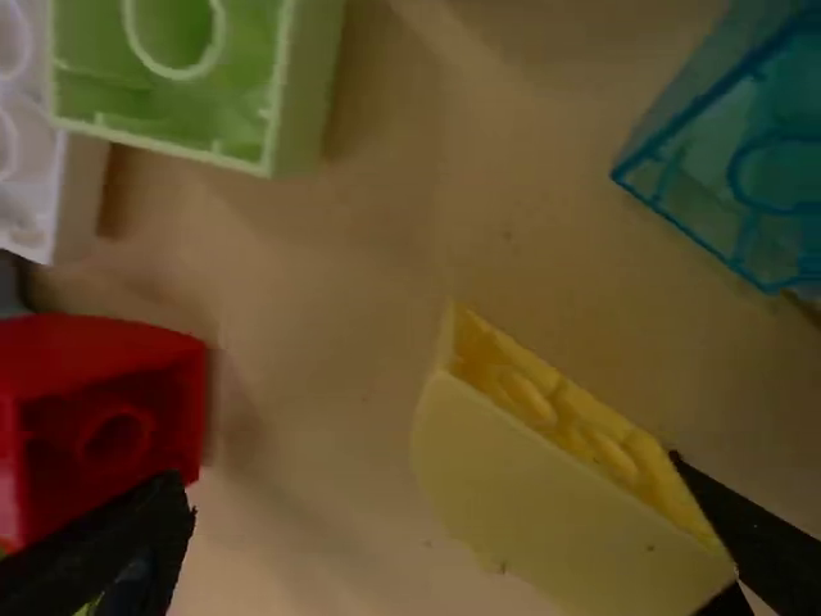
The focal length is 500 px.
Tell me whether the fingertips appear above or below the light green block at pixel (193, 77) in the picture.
Below
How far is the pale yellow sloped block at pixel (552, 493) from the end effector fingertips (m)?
Roughly 0.03 m
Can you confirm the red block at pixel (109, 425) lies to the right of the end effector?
Nope
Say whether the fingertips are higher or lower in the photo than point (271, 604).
Higher
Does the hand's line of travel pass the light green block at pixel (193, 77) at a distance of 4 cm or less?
Nope
